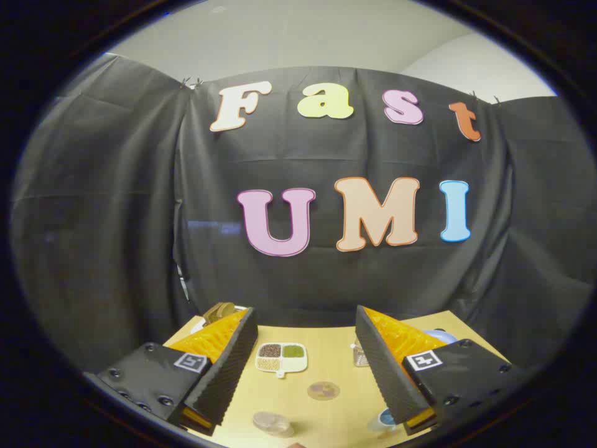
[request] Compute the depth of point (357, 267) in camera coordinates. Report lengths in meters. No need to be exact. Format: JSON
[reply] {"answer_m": 0.76}
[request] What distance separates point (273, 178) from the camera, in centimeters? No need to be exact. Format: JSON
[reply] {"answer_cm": 76}
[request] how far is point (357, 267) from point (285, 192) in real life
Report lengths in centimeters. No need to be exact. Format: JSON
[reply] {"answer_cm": 43}
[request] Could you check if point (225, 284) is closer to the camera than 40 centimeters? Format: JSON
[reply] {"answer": false}
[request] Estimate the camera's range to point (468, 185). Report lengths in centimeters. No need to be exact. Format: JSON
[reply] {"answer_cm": 69}
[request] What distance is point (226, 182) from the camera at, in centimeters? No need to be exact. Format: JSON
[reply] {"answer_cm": 78}
